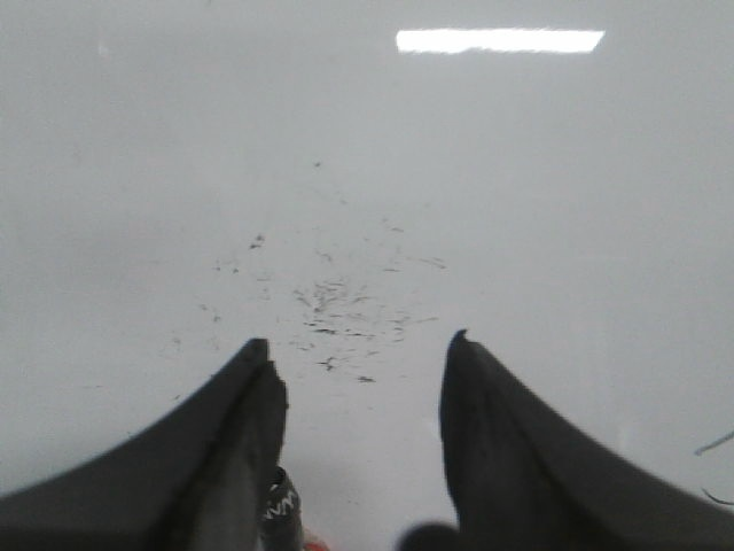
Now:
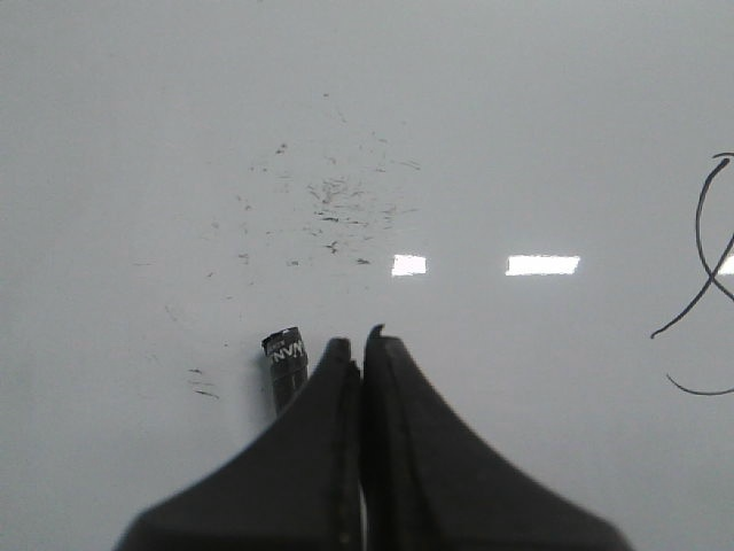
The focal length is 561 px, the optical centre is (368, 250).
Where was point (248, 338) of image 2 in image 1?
hidden
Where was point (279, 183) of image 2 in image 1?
[255, 287]
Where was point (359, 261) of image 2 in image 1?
[361, 379]
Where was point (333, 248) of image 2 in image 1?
[328, 365]
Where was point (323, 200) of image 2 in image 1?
[316, 308]
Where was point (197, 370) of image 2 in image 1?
hidden
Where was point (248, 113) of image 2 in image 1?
[205, 193]
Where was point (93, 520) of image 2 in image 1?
out of view
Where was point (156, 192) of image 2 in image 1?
[91, 300]
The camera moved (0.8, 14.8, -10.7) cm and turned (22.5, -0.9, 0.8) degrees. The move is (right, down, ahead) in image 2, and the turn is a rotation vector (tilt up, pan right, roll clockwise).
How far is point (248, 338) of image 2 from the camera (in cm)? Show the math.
Same point in image 1: hidden, so can't triangulate
Depth by eye ≈ 31.9 cm
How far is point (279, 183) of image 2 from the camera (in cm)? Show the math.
Same point in image 1: (255, 287)
Lens distortion: small
Without the rotation = (255, 287) rotated by (-22.5, 0.9, -0.8) degrees = (254, 528)
Disparity in y = 528 − 183 = 345 px
Pixels from centre = 528 − 250 = 278 px
Depth = (focal length × move down − pixels from centre × move ahead) / disparity = (561 × 14.8 − 278 × (-10.7)) / 345 = (8302.8 − (-2974.6)) / 345 = 11277.4 / 345 = 32.7 cm
